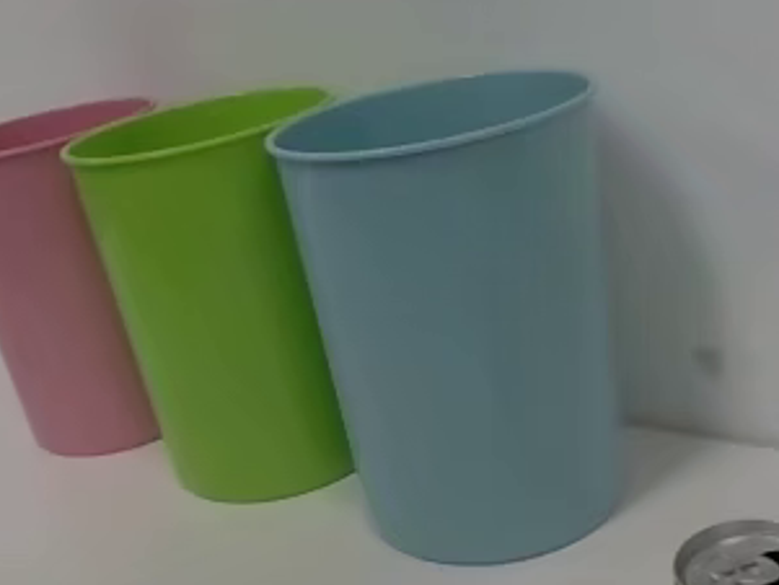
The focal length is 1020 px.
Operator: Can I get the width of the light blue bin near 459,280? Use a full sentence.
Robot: The light blue bin near 459,280 measures 14.3 centimeters across.
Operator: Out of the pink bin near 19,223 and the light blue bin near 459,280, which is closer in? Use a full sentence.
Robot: Of the pink bin near 19,223 and the light blue bin near 459,280, the camera is closer to the light blue bin.
